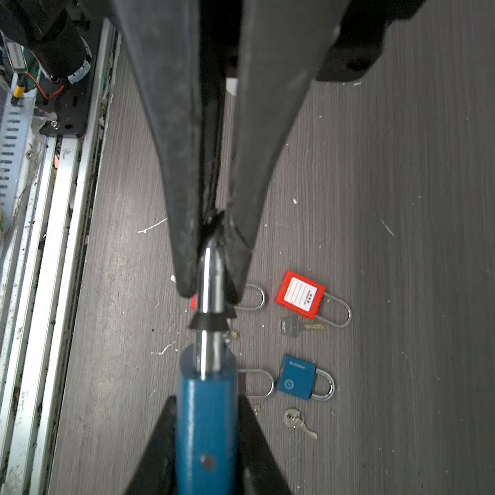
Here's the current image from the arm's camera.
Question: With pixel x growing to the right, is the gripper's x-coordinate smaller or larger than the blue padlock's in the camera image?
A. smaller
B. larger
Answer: A

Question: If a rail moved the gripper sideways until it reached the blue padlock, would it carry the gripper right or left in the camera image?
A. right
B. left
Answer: A

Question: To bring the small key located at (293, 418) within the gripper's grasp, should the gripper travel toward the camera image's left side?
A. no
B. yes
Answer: A

